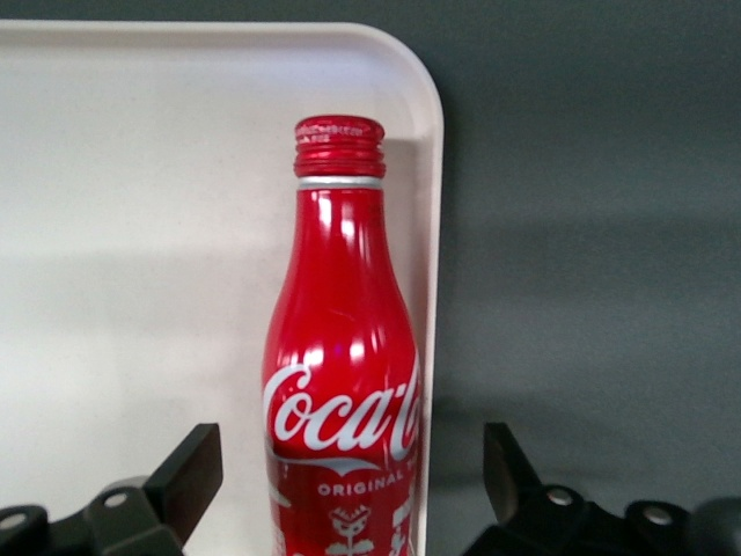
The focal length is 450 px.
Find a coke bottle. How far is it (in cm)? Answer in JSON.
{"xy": [342, 371], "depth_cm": 13.1}
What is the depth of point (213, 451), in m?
0.135
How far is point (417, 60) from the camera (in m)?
0.152
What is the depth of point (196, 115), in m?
0.168
